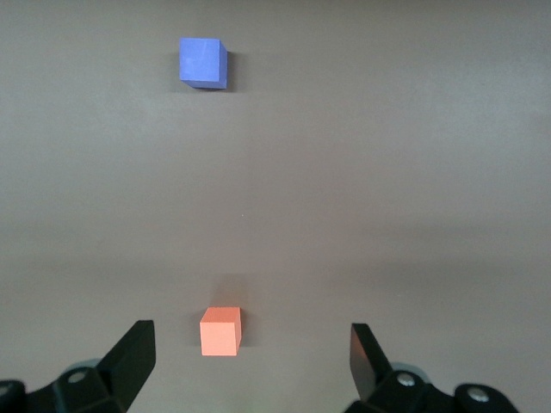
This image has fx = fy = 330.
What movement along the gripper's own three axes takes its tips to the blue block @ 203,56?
96 mm left, 246 mm up, 362 mm forward.
